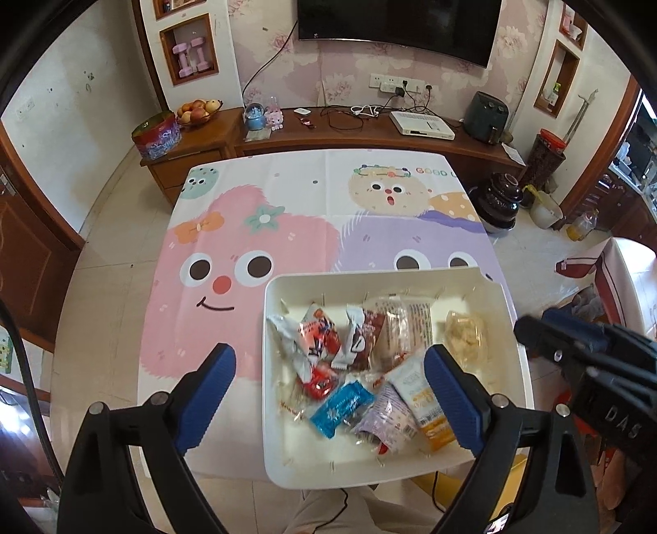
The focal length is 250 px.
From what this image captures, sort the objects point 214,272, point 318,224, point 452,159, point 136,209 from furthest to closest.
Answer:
point 136,209
point 452,159
point 318,224
point 214,272

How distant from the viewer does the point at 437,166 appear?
0.54m

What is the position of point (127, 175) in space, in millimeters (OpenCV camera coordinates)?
(-1841, -948, 1636)

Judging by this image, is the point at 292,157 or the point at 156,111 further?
the point at 156,111

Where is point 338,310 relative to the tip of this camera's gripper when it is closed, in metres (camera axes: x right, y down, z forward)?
(0.017, 0.012, 0.232)

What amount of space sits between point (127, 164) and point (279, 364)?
263.8 cm

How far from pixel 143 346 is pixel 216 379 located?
36.8 cm

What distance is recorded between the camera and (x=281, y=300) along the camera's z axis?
0.33 metres

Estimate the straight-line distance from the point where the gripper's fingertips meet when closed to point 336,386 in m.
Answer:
0.18

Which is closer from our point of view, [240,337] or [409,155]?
[240,337]

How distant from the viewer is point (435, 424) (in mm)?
241

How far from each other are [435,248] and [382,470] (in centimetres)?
36.1

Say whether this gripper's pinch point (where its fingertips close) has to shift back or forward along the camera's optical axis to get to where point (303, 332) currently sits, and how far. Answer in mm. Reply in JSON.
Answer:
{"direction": "forward", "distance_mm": 144}

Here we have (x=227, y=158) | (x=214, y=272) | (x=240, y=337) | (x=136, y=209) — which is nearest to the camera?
(x=240, y=337)

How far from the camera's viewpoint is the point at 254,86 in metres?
1.10

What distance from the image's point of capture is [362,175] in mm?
509

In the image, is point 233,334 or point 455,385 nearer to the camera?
point 455,385

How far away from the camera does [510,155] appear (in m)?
1.13

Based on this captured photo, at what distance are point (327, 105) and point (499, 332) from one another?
59.17 inches

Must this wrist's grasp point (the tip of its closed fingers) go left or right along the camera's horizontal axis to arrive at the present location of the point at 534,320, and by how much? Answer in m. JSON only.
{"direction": "right", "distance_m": 0.123}

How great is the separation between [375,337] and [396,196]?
308mm

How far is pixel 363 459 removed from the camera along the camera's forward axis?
26.5 cm

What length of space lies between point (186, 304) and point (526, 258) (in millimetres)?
1707

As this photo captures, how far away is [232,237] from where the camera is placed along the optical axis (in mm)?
433

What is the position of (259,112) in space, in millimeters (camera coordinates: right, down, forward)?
(-348, -859, 1073)

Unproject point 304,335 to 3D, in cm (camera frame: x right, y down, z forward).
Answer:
(-2.5, 6.3, 27.4)

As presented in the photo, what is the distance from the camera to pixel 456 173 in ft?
4.12
